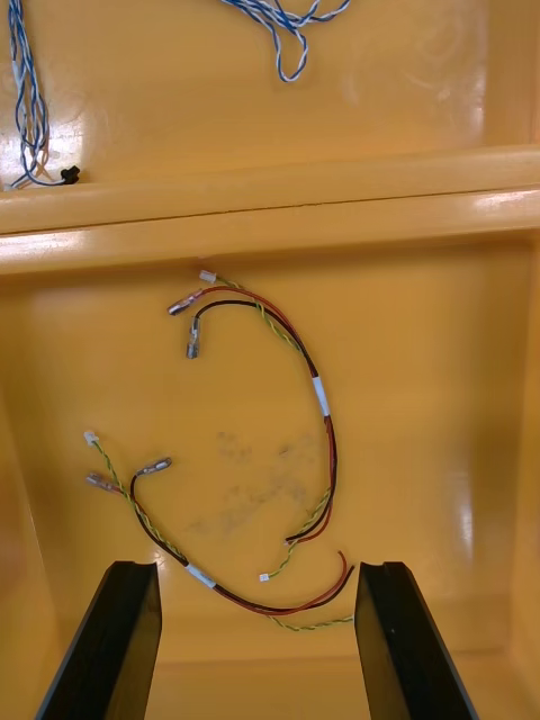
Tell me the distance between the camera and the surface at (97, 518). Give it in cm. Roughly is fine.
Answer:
About 27 centimeters
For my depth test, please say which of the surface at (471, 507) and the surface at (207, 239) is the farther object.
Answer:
The surface at (471, 507)
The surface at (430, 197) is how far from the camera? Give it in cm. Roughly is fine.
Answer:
About 16 centimeters
